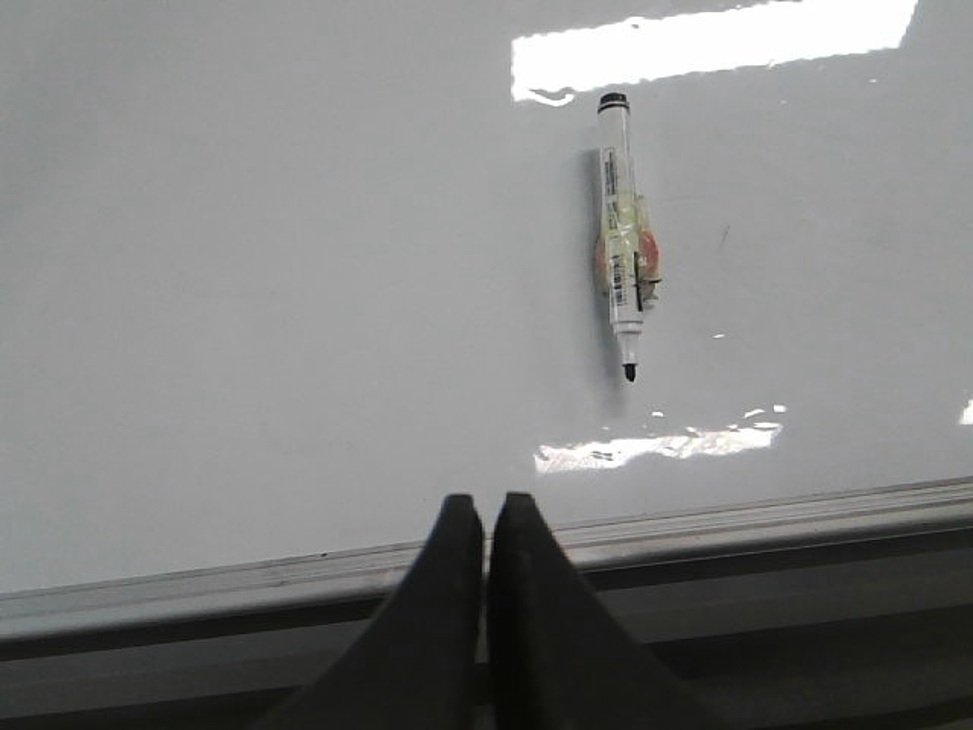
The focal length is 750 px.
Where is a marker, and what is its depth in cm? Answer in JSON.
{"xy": [619, 201], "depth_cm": 34.4}
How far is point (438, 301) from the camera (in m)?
0.360
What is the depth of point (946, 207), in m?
0.369
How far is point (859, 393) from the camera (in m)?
0.347
